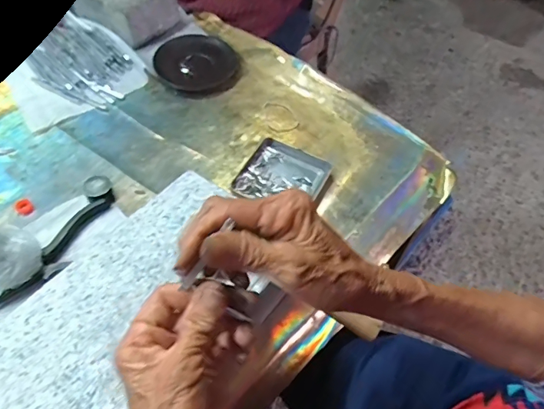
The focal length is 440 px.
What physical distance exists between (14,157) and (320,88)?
16.24 inches

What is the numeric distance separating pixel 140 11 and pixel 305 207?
1.807 feet

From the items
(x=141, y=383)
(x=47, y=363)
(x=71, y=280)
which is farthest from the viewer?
(x=71, y=280)

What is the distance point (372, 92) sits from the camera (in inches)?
59.87

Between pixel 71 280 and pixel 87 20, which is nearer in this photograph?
pixel 71 280

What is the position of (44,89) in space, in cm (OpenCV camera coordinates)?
(-32.2, -16.3, 62.3)

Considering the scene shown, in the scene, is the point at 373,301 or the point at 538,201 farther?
the point at 538,201

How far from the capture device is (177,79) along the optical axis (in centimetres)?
64.9

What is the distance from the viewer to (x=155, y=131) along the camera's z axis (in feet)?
1.910

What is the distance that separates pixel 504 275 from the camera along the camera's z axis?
1077 millimetres

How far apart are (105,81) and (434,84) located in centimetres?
126.3

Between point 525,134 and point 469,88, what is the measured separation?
0.280 m

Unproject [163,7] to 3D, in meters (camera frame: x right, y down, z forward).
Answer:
(-0.174, -0.315, 0.703)

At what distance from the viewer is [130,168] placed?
0.548 metres

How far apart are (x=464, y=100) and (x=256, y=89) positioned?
1.121m

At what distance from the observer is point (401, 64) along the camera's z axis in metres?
1.642

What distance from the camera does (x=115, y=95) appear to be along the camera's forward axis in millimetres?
621

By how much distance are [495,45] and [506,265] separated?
1.071 metres

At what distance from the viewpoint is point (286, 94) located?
0.633 metres

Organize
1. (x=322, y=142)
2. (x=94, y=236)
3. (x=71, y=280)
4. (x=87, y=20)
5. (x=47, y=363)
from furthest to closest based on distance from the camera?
(x=87, y=20) → (x=322, y=142) → (x=94, y=236) → (x=71, y=280) → (x=47, y=363)

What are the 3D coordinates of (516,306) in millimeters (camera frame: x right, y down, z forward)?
(166, 69, 298)

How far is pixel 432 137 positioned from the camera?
137.6cm
